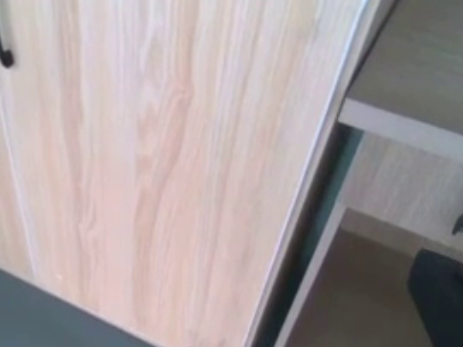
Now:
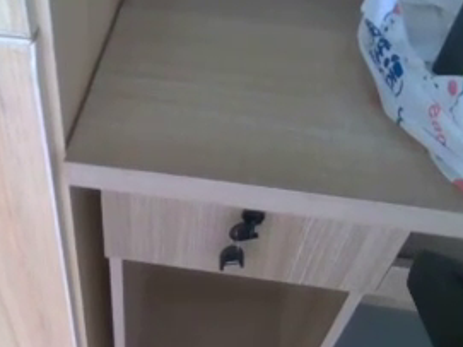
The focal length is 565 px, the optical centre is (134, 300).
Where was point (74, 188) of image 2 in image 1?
[338, 126]
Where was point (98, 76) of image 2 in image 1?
[382, 36]
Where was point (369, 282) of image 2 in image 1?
out of view
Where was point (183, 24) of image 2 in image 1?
out of view
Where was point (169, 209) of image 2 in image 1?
[423, 165]
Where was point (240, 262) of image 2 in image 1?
out of view
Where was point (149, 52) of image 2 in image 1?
[432, 25]
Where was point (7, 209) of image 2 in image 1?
[269, 134]
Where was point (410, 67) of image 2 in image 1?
out of view
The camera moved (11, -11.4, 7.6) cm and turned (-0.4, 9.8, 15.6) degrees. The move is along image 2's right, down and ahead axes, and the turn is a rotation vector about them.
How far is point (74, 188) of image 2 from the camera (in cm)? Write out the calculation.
Match in image 1: (338, 126)
Lens distortion: small
With the camera's turn undone = (338, 126) rotated by (0.4, -9.8, -15.6) degrees = (184, 94)
Parallax in x = 184 − 74 = 110 px
Pixels from centre = 184 − 134 = 50 px
Depth = (focal length × move right − pixels from centre × move ahead) / parallax = (565 × 11 − 50 × 7.6) / 110 = (6215 − 380) / 110 = 5835 / 110 = 53.0 cm
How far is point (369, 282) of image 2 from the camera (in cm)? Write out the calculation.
Match in image 1: out of view, so can't triangulate
Estimated depth ≈ 56.7 cm
